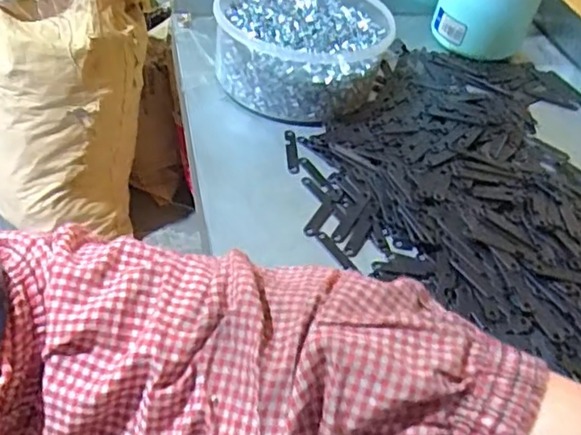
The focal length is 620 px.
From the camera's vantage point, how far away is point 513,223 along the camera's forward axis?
1.425 ft

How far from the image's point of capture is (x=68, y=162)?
48.32 inches

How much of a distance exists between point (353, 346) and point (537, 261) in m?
0.21

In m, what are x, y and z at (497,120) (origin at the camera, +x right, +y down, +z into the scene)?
(0.174, -0.083, 0.532)

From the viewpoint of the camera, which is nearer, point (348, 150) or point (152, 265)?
point (152, 265)

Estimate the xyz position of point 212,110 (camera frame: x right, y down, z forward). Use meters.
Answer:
(-0.065, -0.089, 0.502)

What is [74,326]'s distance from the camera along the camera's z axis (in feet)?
0.86

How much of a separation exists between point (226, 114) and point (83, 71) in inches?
29.21

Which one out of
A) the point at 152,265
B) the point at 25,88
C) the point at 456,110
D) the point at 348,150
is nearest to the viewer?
the point at 152,265

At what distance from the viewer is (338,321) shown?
0.26 m

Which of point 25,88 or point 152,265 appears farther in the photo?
point 25,88

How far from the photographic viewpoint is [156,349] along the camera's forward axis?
25.8 cm

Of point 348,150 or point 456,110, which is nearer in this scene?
point 348,150

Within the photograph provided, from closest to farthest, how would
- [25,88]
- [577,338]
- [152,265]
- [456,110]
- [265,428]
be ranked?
[265,428], [152,265], [577,338], [456,110], [25,88]

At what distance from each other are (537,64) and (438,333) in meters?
0.46

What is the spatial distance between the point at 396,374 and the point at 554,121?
0.40 meters

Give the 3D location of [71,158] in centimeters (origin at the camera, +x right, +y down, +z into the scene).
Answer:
(-44.8, -12.1, 121.9)

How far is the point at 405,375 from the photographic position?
24.2 cm

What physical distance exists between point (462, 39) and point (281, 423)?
477mm

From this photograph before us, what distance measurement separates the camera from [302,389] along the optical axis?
0.799 ft

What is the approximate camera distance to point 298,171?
0.46 metres

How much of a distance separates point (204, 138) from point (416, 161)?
161 mm

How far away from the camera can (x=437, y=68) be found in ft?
1.96
